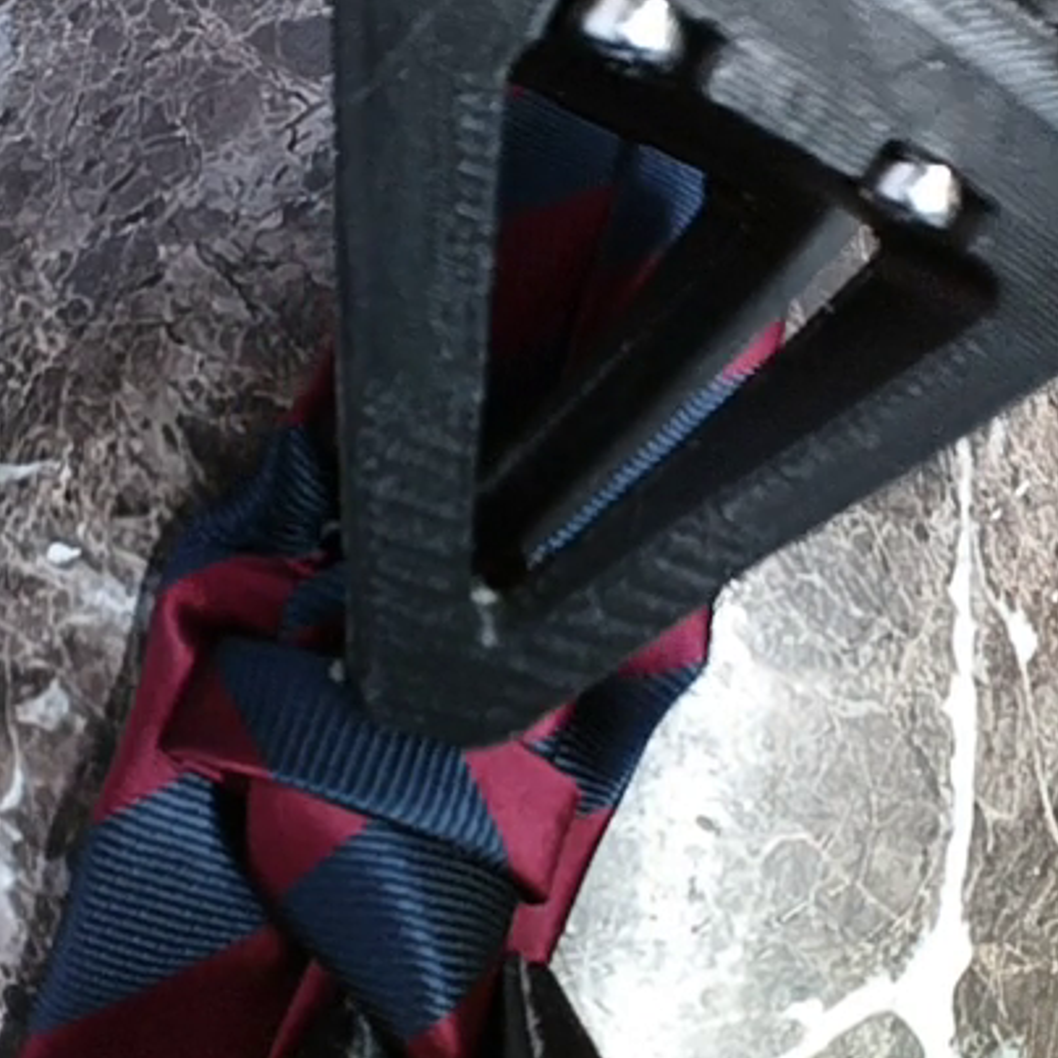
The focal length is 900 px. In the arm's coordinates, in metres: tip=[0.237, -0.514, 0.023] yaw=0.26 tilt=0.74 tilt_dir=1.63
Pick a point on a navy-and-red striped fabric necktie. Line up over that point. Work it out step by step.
Navy-and-red striped fabric necktie: pixel (289, 855)
Where the gripper would land: (438, 989)
Offset right in the picture ≈ -0.018 m
Offset up in the picture ≈ 0.018 m
Picture right, in the arm's axes = (cos(yaw), sin(yaw)) = (cos(0.26), sin(0.26)) = (0.966, 0.257)
Picture up, in the arm's axes = (-sin(yaw), cos(yaw)) = (-0.257, 0.966)
Move = offset right · picture right + offset up · picture up = -0.018 · (0.966, 0.257) + 0.018 · (-0.257, 0.966) = (-0.022, 0.013) m
New position = tip + move = (0.237, -0.514) + (-0.022, 0.013) = (0.215, -0.501) m
Length of the move = √((-0.022)² + 0.013²) = 0.026 m
Lined up already (within 0.02 m)? 0.026 ≥ 0.02, so no
